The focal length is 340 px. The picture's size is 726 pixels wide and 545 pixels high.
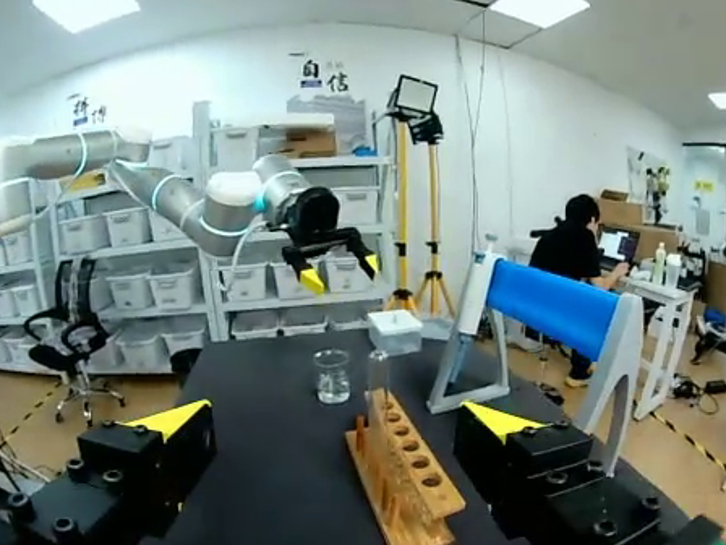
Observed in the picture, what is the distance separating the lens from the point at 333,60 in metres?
2.308

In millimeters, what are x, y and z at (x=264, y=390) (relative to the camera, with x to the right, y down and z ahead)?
(-192, 232, 629)

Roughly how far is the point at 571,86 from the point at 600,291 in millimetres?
3845

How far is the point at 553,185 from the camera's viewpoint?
291.3 cm

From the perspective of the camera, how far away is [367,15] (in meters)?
2.141

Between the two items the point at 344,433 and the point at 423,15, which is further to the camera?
the point at 423,15

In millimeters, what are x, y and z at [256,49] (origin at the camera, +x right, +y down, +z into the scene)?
(-787, -1754, 2164)

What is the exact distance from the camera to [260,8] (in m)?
1.874

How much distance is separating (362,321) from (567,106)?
3083 mm

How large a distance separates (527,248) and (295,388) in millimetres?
2245

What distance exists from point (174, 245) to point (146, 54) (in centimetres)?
175.3

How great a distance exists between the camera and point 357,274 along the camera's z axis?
6.949 ft

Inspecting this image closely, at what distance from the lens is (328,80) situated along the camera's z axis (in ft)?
7.646

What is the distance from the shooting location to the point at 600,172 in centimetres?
305.2

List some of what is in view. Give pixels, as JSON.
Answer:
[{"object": "tube", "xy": [378, 385]}]

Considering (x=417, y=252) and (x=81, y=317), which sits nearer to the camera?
(x=81, y=317)

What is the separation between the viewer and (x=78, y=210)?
6.516 feet

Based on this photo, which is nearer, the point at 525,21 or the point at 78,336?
the point at 78,336
